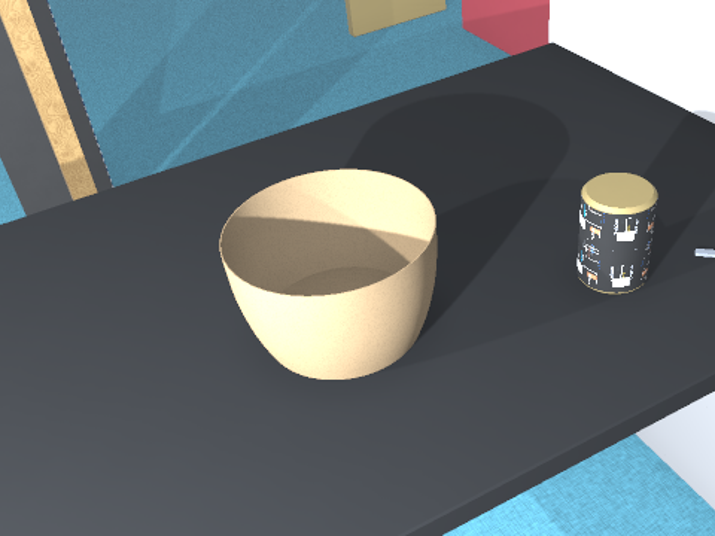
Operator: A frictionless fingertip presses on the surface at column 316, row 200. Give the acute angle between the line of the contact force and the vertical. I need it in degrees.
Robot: about 86°
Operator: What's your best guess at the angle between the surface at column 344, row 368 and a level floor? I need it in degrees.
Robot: about 72°
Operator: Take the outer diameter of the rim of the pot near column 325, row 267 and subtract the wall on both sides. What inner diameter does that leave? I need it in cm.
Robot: about 21 cm
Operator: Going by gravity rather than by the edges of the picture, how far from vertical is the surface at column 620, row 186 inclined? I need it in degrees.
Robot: about 90°
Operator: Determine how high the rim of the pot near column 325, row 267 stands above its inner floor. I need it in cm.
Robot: about 12 cm
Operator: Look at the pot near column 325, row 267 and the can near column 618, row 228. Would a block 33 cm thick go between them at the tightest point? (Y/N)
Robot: N
